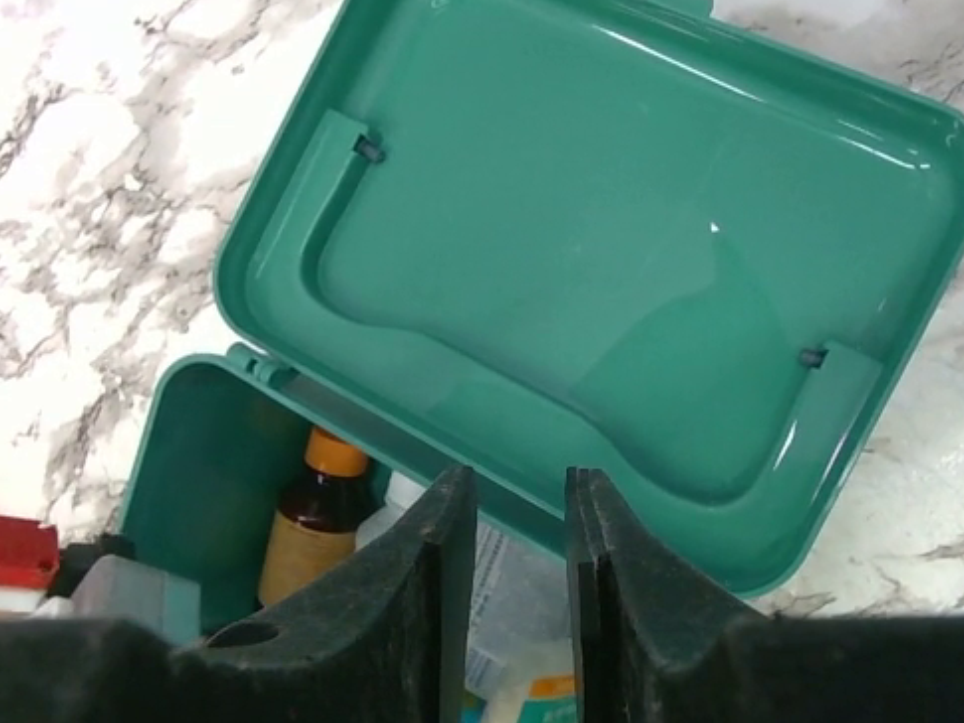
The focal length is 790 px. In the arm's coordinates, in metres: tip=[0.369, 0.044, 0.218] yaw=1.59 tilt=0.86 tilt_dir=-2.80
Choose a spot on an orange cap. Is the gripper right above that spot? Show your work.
Orange cap: pixel (328, 455)
Where the gripper would land: (648, 416)
Error right in the image ≈ -0.160 m
Error up in the image ≈ -0.028 m
Image right, in the arm's axes = (cos(yaw), sin(yaw)) = (cos(1.59), sin(1.59)) = (-0.019, 1.000)
Image up, in the arm's axes = (-sin(yaw), cos(yaw)) = (-1.000, -0.019)
Move = error right × image right + error up × image up = -0.160 × (-0.019, 1.000) + (-0.028) × (-1.000, -0.019) = (0.031, -0.159) m
Target = tip + move = (0.369, 0.044) + (0.031, -0.159) = (0.400, -0.115) m
Distance to move = √(0.031² + (-0.159)²) = 0.162 m
Lined up (within 0.02 m)? 0.162 ≥ 0.02, so no
